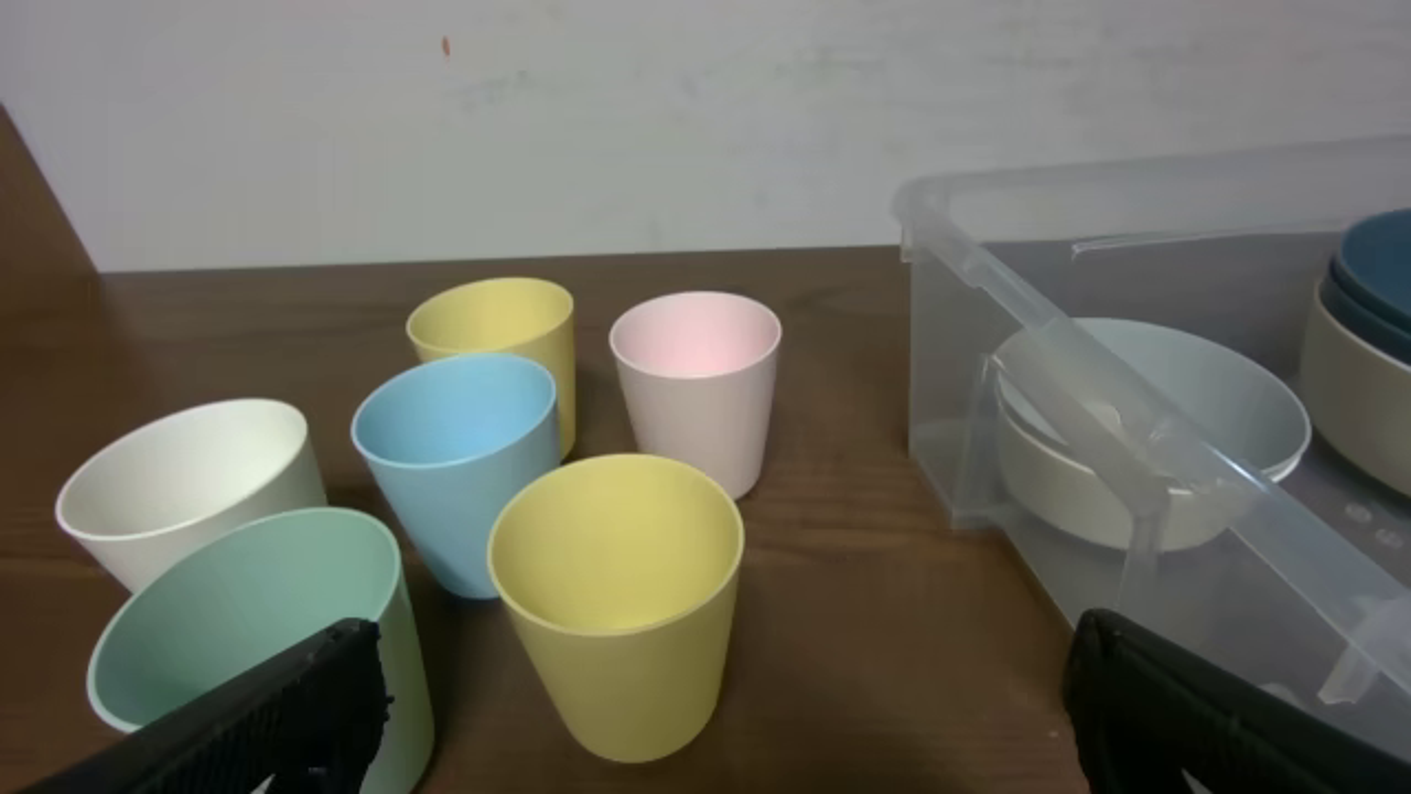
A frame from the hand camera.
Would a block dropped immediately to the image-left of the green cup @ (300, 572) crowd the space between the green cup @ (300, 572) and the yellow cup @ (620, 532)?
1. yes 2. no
2.
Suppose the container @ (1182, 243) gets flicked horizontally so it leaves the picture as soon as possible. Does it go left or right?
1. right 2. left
1.
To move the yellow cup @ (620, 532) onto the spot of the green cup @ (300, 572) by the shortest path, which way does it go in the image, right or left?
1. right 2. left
2.
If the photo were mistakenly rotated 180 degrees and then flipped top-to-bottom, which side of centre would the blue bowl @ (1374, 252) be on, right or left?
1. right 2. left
2.
